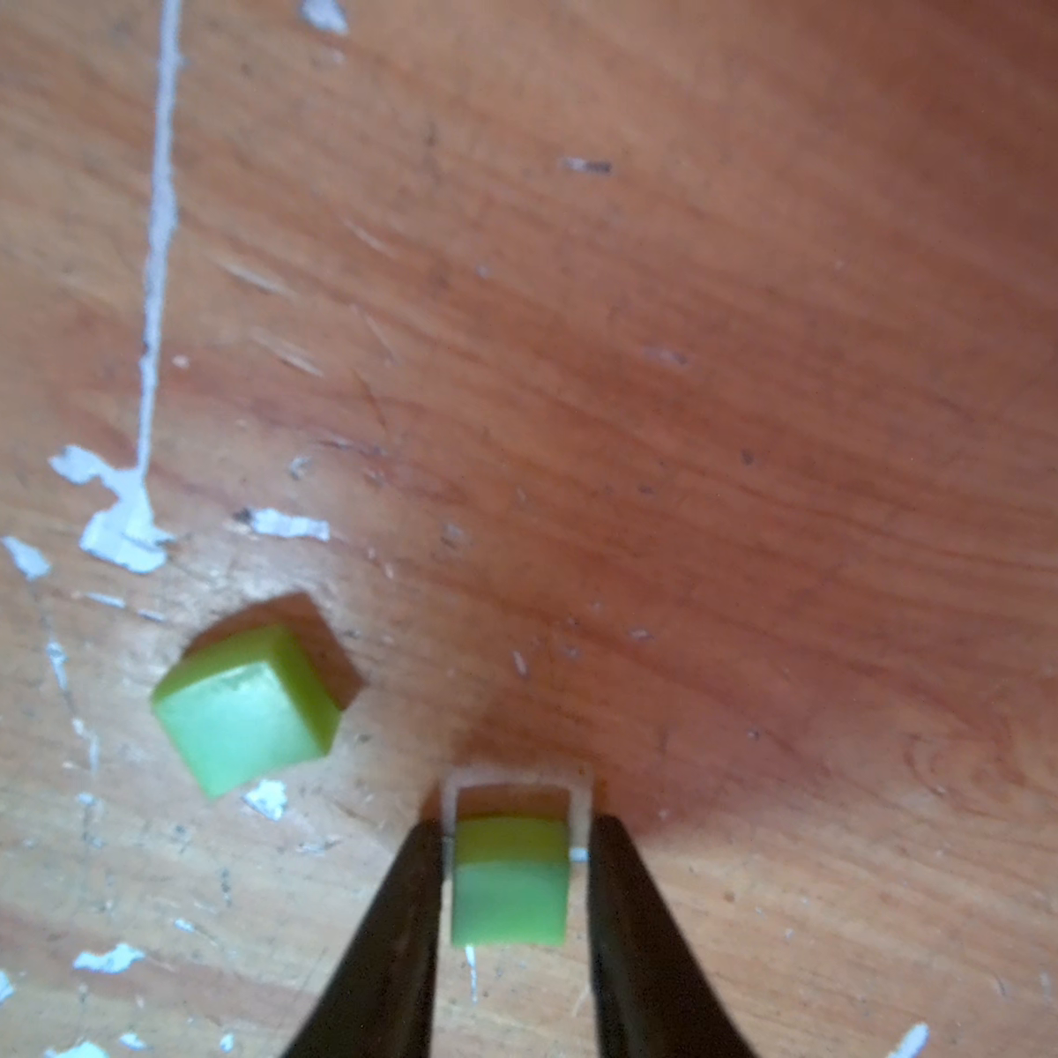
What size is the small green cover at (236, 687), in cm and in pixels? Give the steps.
Actual size ≈ 1.8 cm
Edges: (217, 642), (272, 771)
Apparent size = sqrt((272 - 217)^2 + (771 - 642)^2) = 140 px
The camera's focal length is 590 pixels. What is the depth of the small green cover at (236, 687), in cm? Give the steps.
Depth = focal length * actual size / apparent size = 590 * 1.8 / 140 = 7.6 cm
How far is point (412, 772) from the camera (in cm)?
9.3
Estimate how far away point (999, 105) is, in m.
0.068
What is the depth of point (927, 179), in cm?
7.0
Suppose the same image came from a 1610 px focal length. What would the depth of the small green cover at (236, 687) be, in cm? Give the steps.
Depth = focal length * actual size / apparent size = 1610 * 1.8 / 140 = 20.7 cm
